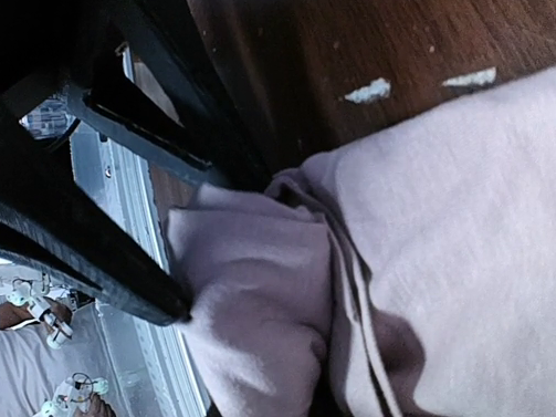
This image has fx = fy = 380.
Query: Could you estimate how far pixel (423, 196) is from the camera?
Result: 0.063m.
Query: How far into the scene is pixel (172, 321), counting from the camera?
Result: 0.078m.
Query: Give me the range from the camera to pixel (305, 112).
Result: 0.086m.
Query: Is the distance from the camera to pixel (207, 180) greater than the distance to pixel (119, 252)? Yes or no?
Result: Yes.
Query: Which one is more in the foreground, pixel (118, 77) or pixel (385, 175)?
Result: Pixel (385, 175).
